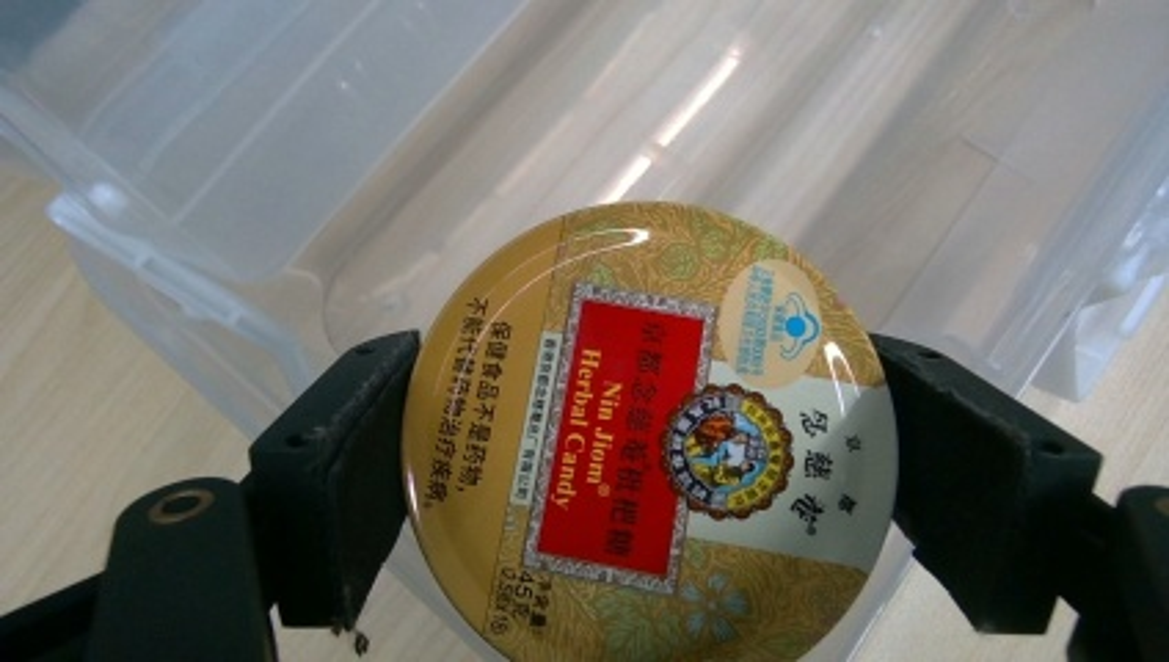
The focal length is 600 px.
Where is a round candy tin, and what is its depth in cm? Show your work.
Position in the image: (652, 448)
Endpoints: (406, 431), (894, 431)
Apparent size = 894 - 406 = 488 px
Real size ~ 6.6 cm
Depth = focal length * real size / apparent size = 600 * 6.6 / 488 = 8.1 cm
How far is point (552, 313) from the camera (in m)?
0.082
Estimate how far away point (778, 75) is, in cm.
24.1
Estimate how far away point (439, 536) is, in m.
0.079
